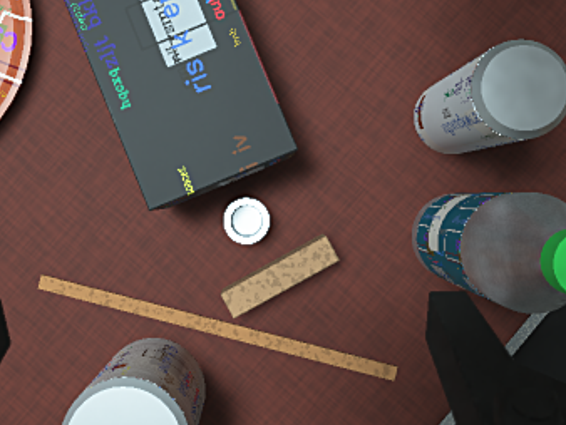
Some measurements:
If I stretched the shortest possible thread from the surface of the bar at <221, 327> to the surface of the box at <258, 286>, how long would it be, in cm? 1 cm
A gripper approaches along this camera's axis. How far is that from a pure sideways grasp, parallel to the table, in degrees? 87°
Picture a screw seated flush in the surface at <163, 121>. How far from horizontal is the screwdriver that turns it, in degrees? 90°
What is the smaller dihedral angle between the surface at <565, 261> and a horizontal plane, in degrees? 0°
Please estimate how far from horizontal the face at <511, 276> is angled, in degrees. 64°
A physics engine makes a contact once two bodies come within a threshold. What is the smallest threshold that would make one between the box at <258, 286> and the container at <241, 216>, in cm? 2 cm
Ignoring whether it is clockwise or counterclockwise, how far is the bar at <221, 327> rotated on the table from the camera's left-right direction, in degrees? 14°
